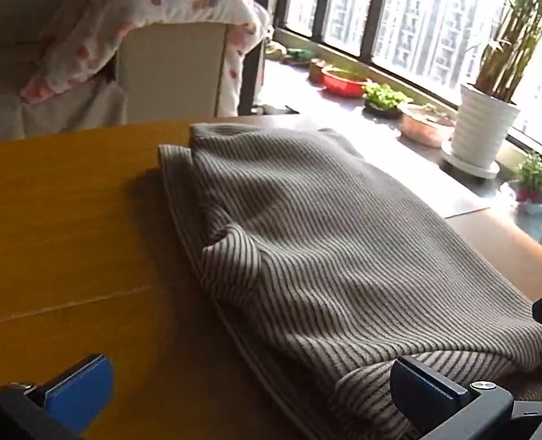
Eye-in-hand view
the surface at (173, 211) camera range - 12.3 in
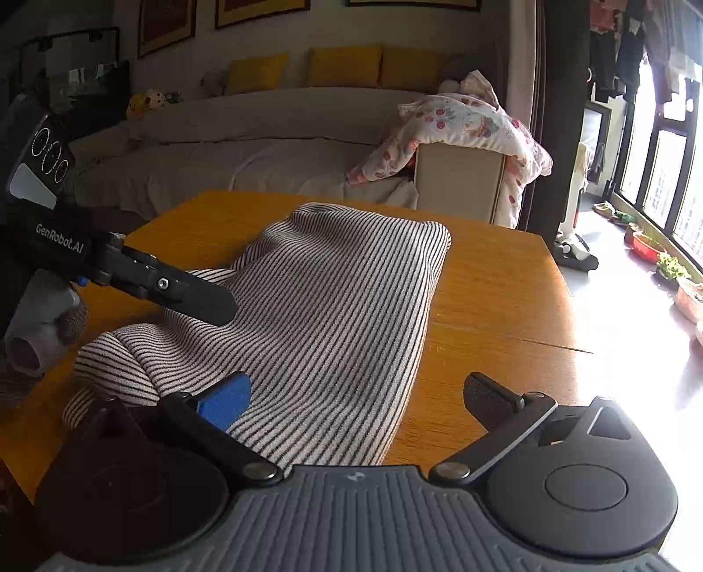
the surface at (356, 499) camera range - 1.9 in
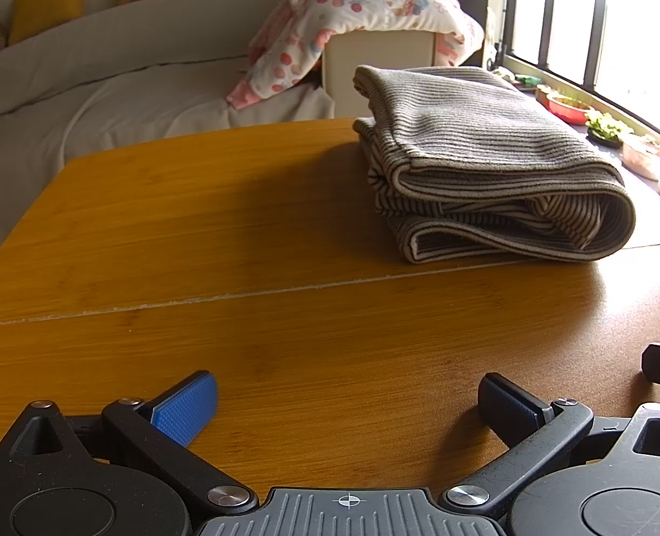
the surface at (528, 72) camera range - 116.6 in
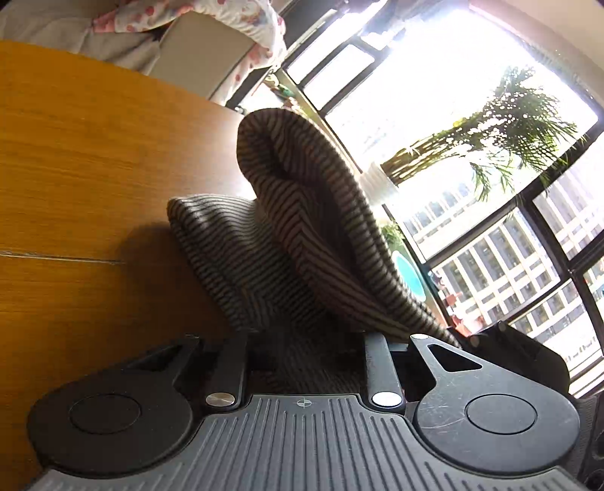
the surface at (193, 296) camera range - 6.3 in
